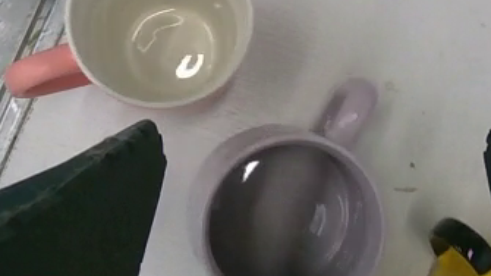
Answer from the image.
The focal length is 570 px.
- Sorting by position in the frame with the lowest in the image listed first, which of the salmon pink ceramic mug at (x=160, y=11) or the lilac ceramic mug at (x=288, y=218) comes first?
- the lilac ceramic mug
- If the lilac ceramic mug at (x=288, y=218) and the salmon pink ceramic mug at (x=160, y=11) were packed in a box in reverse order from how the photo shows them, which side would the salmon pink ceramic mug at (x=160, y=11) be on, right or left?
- right
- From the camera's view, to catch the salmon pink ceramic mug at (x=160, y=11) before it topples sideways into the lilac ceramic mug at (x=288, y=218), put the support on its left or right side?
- right
